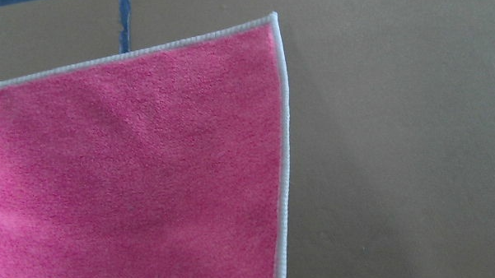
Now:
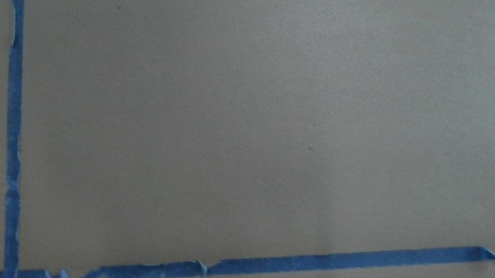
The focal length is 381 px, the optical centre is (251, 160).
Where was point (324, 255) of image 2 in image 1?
out of view
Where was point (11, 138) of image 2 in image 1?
out of view
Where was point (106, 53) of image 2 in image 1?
out of view
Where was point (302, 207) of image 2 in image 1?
out of view
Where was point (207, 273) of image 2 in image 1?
out of view
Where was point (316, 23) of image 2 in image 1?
out of view
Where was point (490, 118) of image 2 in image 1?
out of view
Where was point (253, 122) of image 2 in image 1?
out of view
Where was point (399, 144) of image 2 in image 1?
out of view
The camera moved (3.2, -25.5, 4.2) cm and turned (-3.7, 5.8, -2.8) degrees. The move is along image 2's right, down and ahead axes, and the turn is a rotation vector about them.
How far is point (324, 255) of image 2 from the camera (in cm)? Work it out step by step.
Same point in image 1: out of view, so can't triangulate
Estimated depth ≈ 25.1 cm
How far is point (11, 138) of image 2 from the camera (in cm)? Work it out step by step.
Same point in image 1: out of view, so can't triangulate
Estimated depth ≈ 26.5 cm
